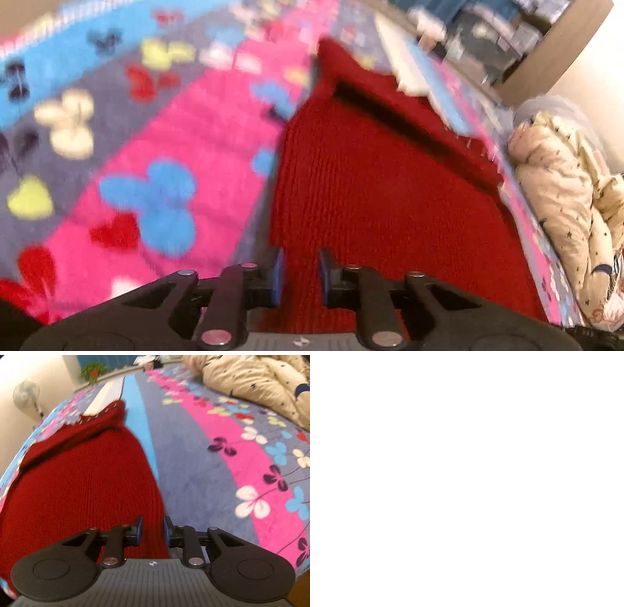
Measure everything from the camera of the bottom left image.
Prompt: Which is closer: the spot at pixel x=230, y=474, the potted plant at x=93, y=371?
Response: spot at pixel x=230, y=474

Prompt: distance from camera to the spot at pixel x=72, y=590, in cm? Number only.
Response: 3.5

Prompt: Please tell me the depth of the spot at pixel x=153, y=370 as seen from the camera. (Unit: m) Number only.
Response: 1.121

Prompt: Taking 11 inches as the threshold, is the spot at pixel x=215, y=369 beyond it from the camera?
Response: yes

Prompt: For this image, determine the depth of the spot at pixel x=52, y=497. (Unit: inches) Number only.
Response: 10.2

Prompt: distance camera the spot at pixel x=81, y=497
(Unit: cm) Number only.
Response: 24.3

